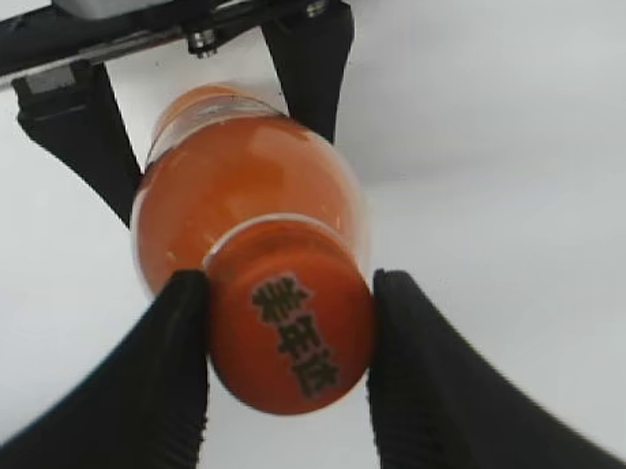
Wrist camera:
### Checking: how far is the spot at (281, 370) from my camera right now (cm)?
11.1 cm.

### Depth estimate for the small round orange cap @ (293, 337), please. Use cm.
11.0 cm.

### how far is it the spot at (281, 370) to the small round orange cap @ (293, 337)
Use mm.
6 mm.

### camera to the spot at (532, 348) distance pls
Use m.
0.402 m.

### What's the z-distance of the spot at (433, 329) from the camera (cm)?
9.8 cm.

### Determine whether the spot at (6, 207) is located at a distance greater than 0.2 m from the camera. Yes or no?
Yes.

